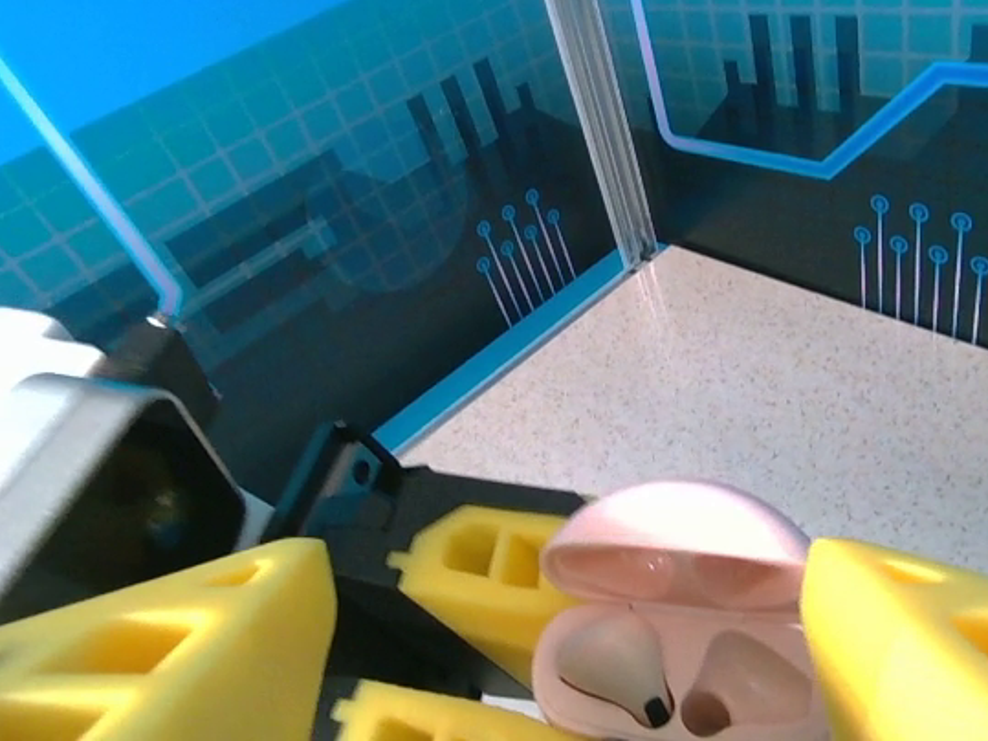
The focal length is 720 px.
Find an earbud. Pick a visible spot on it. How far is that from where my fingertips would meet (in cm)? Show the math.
Where the fingertips would meet: pixel (566, 575), depth ≈ 9.3 cm
Earbud: pixel (609, 659), depth ≈ 11.5 cm
Ahead = object depth - fingertip depth = 11.5 - 9.3 = 2.2 cm
Right of the fingertips ≈ 0.7 cm
Down from the fingertips ≈ 2.2 cm
Straight-line distance = sqrt(ahead^2 + right^2 + down^2) = sqrt(2.2^2 + 0.7^2 + 2.2^2) = 3.2 cm
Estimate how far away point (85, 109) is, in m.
0.558
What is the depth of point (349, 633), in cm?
14.5
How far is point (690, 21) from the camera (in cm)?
70.0
